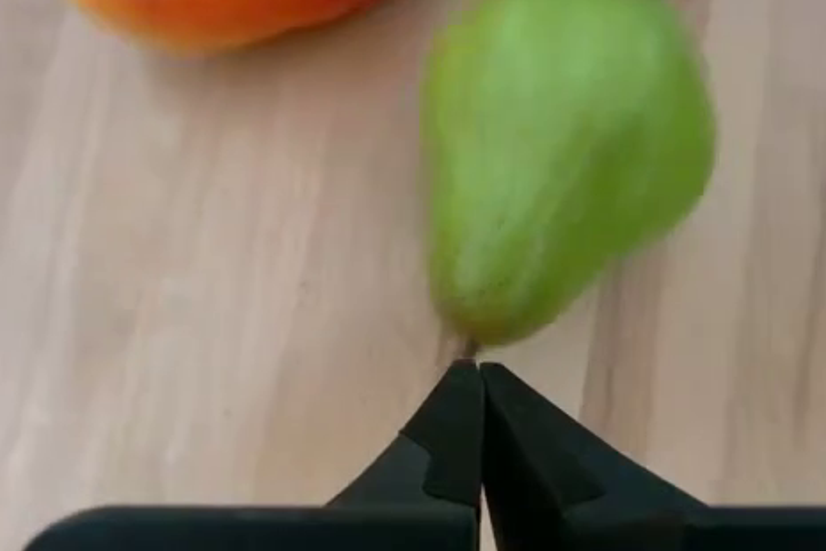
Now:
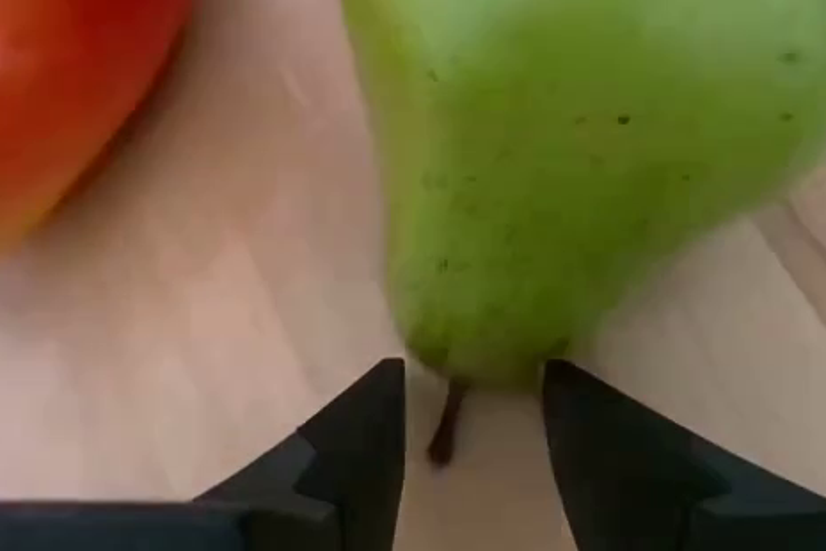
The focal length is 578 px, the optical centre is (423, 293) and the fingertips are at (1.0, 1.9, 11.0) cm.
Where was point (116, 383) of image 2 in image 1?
[202, 167]
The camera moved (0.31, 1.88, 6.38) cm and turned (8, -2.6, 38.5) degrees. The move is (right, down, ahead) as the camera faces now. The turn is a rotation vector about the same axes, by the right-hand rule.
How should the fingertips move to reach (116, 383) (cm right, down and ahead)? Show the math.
Match in image 1: (202, 167)
Lens distortion: small
Corrected for the turn = (202, 167) rotated by (-8, 2.6, -38.5) degrees = (227, 397)
Shift in x = 227 - 116 = 111 px
Pixels from centre = 227 - 423 = -196 px
Depth = (focal length * move right - pixels from centre * move ahead) / shift = (578 * 0.31 - (-196) * 6.38) / 111 = (179.18 - (-1250.48)) / 111 = 1429.66 / 111 = 12.9 cm
Right of the camera = (x - centre x) * depth / focal length = (116 - 423) * 12.9 / 578 = -6.9 cm
Down from the camera = (y - centre y) * depth / focal length = (383 - 293) * 12.9 / 578 = 2.0 cm
From the fingertips = (right, down, depth) - fingertips = (-6.9, 2.0, 12.9) - (1.0, 1.9, 11.0) = (-7.9, 0.1, 1.9) cm
Between the fingers? no
